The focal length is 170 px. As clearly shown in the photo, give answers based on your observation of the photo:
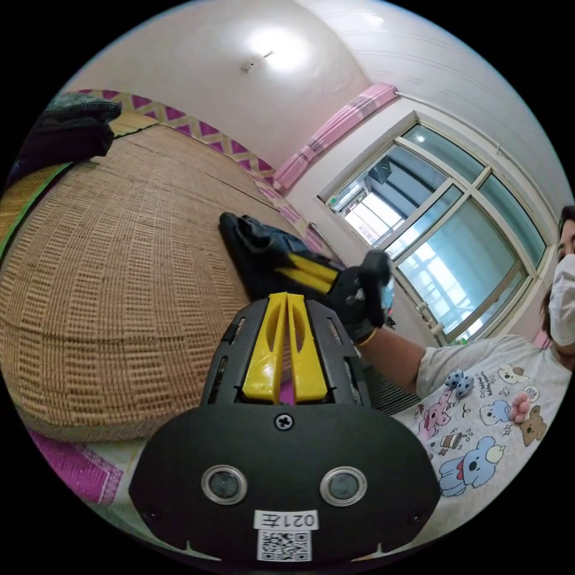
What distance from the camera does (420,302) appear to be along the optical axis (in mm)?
1060

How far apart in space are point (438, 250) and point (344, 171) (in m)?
1.137

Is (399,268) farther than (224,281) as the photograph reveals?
Yes

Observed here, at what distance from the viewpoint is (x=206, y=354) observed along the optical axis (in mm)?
150

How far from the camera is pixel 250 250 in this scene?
0.905 feet

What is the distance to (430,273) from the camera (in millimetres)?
1074

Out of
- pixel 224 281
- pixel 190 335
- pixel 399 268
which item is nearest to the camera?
pixel 190 335

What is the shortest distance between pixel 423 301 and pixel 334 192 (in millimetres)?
1286

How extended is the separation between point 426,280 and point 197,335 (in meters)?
1.520

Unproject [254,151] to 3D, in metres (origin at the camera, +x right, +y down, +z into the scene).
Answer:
(-0.383, -1.518, 1.396)

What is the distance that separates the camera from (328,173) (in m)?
1.429

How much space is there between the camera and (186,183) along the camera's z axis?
0.332 metres

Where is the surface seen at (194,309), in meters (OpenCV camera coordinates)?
(-0.109, 0.018, 0.172)

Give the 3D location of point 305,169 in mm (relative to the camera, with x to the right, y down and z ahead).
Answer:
(165, -1362, 1552)

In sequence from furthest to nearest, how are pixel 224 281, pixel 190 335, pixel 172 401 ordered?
pixel 224 281 → pixel 190 335 → pixel 172 401

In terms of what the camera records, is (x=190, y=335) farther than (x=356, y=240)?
No

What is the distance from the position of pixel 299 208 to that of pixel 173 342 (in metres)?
1.749

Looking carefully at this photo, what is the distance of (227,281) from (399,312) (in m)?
1.274

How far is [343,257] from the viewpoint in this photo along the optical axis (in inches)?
53.34

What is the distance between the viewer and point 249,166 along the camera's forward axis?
152.5 centimetres

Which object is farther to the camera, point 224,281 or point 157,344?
point 224,281

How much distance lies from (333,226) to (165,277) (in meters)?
1.483

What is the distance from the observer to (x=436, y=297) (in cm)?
104.4
